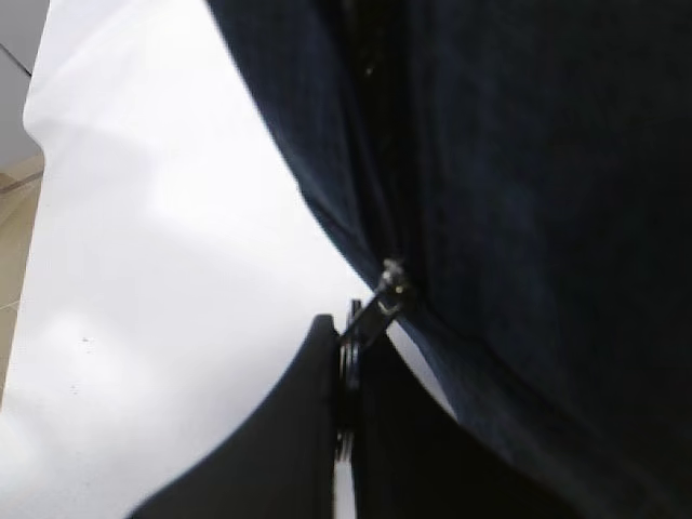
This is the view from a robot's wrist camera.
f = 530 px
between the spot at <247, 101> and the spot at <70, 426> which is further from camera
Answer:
the spot at <247, 101>
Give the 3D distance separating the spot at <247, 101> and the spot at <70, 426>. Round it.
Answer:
7 inches
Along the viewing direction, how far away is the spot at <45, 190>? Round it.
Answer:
11 inches
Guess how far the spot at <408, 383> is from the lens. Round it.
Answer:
3 inches
